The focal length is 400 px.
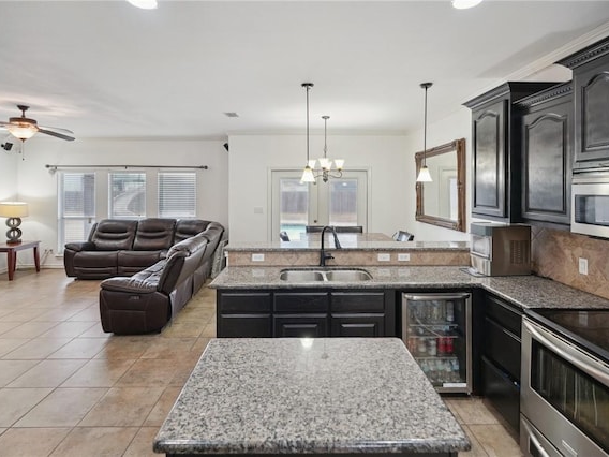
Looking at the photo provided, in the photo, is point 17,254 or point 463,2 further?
point 17,254

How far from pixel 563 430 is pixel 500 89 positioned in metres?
2.21

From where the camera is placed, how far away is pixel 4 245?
7041 millimetres

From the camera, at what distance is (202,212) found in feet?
26.0

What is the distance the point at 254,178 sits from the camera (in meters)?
7.02

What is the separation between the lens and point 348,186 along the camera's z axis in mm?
7196

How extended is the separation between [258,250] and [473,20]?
2325 mm

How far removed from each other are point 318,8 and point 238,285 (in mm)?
1873

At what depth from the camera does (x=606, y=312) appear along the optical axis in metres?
2.22

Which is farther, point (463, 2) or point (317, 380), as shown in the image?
point (463, 2)

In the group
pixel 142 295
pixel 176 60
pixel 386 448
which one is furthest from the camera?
pixel 142 295

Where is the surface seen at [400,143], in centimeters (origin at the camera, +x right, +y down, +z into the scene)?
(168, -150, 713)

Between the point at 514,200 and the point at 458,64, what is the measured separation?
1.34 m

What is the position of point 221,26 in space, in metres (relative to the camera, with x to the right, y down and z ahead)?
(-0.55, -1.34, 2.68)

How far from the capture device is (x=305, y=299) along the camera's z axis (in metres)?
2.93

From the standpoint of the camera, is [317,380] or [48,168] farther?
[48,168]

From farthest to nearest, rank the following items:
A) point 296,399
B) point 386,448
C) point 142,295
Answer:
1. point 142,295
2. point 296,399
3. point 386,448

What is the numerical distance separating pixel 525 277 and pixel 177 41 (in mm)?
3145

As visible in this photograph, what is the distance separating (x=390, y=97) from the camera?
4593 mm

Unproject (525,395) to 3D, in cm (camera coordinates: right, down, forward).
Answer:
(123, 92, 226)

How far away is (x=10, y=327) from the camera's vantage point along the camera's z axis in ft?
14.7

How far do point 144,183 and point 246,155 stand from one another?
2.35 meters

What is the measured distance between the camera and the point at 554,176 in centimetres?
251
